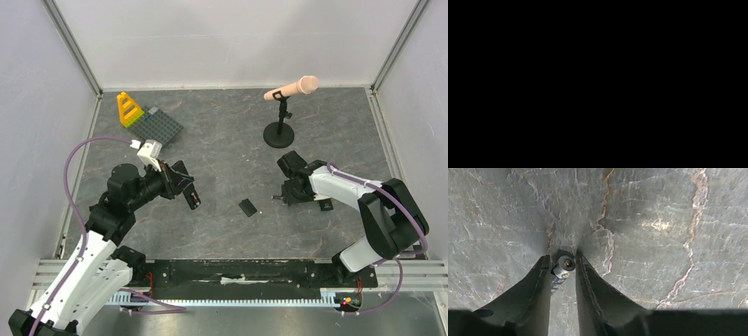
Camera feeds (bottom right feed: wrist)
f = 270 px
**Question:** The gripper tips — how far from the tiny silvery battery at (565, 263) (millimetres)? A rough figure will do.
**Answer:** 4mm

